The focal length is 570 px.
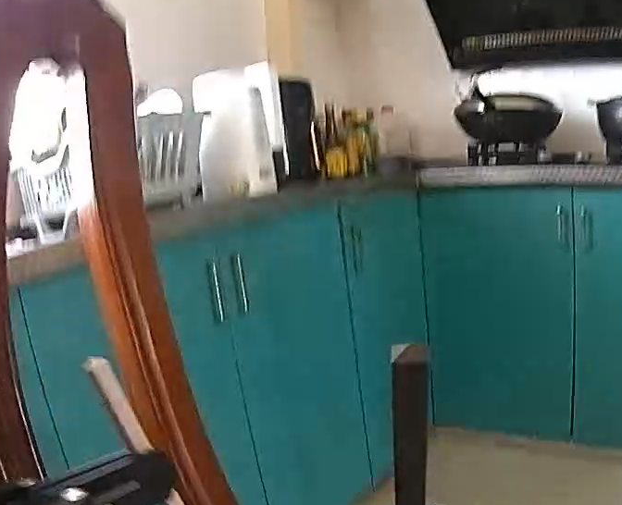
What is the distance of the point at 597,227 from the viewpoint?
1246 millimetres

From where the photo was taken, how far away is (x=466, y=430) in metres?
1.583

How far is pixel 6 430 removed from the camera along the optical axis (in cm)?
26.6

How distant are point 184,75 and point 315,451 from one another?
1.062 meters

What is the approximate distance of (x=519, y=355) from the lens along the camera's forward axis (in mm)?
1422

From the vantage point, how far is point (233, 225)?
1.006 metres

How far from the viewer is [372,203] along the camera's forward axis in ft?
4.452

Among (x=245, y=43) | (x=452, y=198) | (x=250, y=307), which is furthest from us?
(x=245, y=43)

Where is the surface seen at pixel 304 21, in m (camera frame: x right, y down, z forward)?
(-0.051, -0.809, 1.878)

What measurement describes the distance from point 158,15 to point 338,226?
0.813 metres

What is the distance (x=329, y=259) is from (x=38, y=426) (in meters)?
0.712

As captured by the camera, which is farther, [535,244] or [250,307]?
[535,244]

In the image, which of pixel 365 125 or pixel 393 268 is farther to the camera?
pixel 365 125

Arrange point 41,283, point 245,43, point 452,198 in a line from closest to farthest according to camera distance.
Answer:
1. point 41,283
2. point 452,198
3. point 245,43

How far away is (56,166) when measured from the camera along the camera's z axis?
998 mm

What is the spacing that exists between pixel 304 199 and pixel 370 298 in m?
0.333

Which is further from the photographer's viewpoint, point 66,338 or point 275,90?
point 275,90

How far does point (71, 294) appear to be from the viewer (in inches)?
28.61

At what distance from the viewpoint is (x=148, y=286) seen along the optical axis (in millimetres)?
360

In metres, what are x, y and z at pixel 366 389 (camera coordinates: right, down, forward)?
(0.132, 0.327, 1.328)

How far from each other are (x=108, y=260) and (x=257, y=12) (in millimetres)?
1614

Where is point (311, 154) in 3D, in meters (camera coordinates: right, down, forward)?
(-0.004, -0.236, 1.364)

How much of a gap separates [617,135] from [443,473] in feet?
3.420
